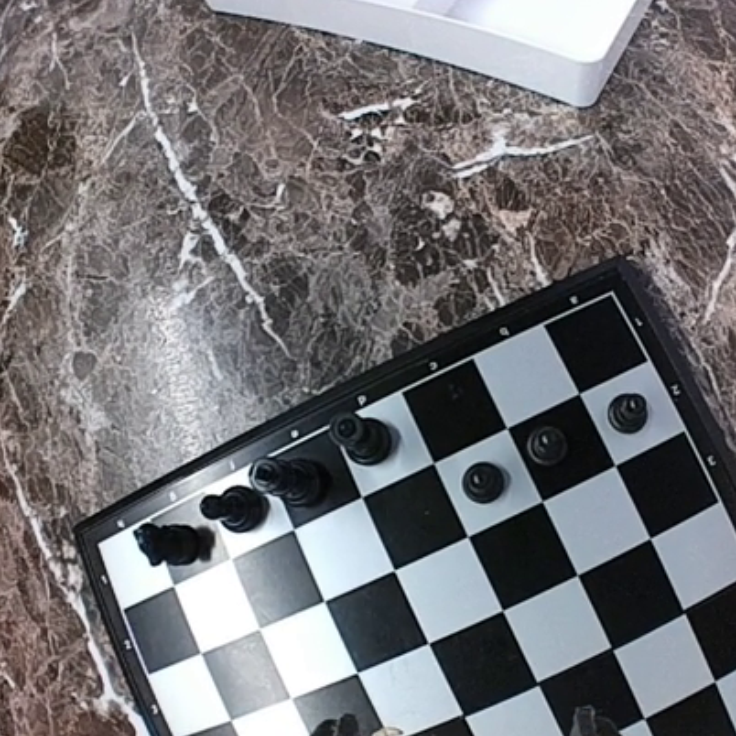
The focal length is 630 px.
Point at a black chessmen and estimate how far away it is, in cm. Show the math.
Position in the image: (367, 442)
Edges: (342, 416), (385, 459)
Apparent size = √((385 - 342)² + (459 - 416)²) = 61 px
True size ≈ 2.4 cm
Distance from the camera = focal length · true size / apparent size = 630 · 2.4 / 61 = 24.8 cm
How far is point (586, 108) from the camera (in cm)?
28.3
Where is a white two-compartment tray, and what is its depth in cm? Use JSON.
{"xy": [535, 44], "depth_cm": 25.0}
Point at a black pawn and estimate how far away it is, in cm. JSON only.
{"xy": [242, 509], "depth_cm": 23.9}
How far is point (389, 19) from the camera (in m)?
0.28
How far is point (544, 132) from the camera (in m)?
0.28
